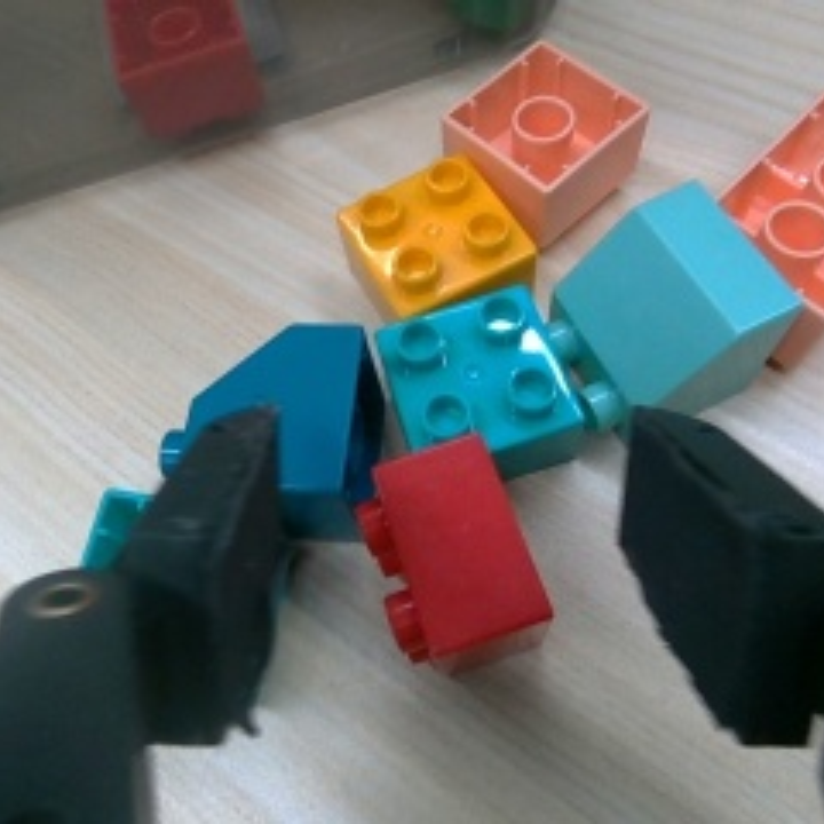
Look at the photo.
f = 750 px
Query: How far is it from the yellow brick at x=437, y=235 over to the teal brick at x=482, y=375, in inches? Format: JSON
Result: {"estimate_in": 1.4}
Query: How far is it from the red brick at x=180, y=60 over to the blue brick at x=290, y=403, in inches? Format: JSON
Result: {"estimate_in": 3.6}
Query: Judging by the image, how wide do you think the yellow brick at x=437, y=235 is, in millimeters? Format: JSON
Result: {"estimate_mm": 34}
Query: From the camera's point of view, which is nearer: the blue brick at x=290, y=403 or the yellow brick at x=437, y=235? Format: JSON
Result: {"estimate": "blue brick"}
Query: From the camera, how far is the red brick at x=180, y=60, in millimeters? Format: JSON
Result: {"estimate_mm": 168}
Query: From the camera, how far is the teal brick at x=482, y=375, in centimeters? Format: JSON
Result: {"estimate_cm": 13.9}
